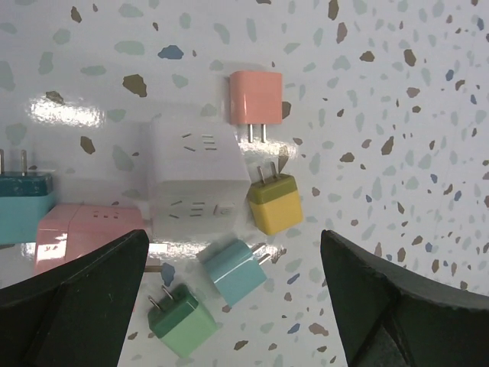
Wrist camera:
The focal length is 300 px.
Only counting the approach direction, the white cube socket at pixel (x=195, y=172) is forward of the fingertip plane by 0.05 metres.
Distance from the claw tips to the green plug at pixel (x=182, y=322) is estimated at 0.13 metres.
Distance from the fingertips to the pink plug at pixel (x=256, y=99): 0.13 metres.
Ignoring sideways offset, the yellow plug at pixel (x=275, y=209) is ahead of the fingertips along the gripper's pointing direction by 0.08 metres.
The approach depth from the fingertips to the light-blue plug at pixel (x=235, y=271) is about 0.04 metres.
